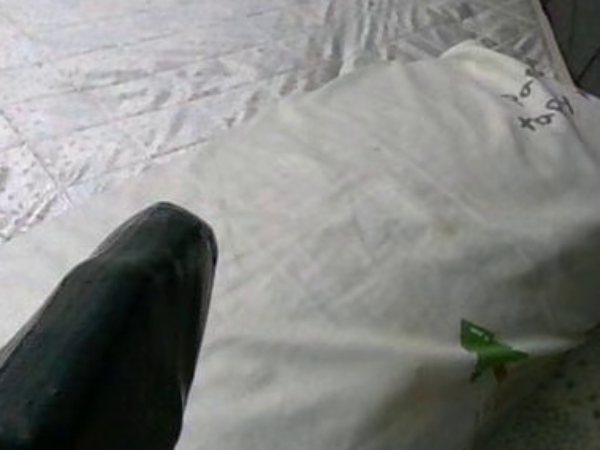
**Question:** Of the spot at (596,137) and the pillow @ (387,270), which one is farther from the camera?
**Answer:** The spot at (596,137) is the more distant one.

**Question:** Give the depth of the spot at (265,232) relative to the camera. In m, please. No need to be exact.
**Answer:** Approximately 0.40 meters.

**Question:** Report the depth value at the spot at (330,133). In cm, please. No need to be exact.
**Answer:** The spot at (330,133) sits about 48 centimeters away.

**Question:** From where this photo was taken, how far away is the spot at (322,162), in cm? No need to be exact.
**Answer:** Its depth is about 45 centimeters.

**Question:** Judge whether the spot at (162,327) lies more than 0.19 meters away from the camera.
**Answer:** No

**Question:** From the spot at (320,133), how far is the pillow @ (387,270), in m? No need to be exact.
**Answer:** 0.14 meters

